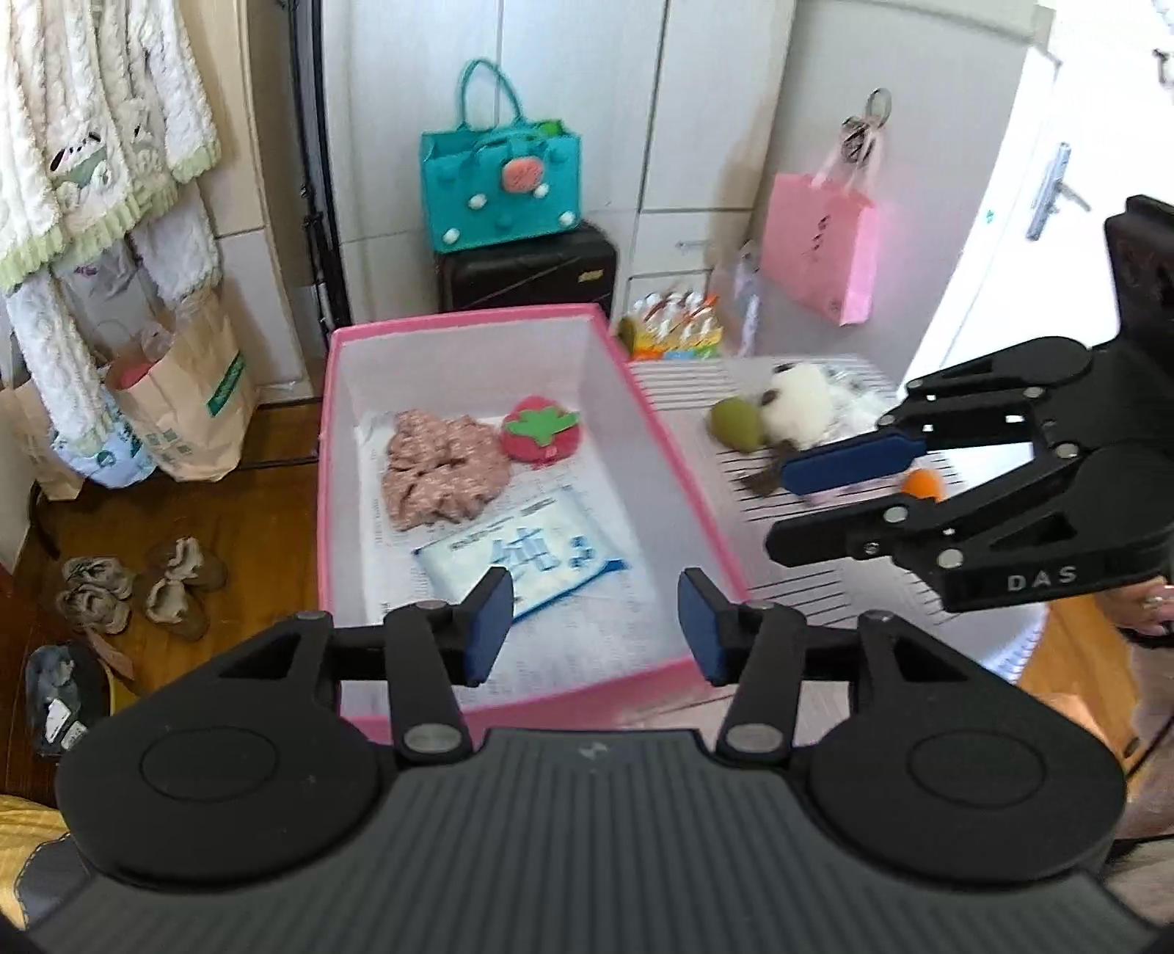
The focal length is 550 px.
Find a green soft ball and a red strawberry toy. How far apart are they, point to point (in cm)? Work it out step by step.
Green soft ball: at (738, 424), depth ≈ 47.2 cm
Red strawberry toy: at (541, 439), depth ≈ 42.4 cm
Gap in the image plane ≈ 16.8 cm
Depth gap = 47.2 - 42.4 = 4.8 cm
Total distance = √(gap in the image plane² + depth gap²) = √(16.8² + 4.8²) = 17.5 cm
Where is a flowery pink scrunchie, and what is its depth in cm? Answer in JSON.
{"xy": [441, 474], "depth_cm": 37.9}
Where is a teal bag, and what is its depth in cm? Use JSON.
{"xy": [503, 188], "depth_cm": 90.0}
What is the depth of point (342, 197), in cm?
94.7
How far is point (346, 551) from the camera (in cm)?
30.4
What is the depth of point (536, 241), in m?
1.020
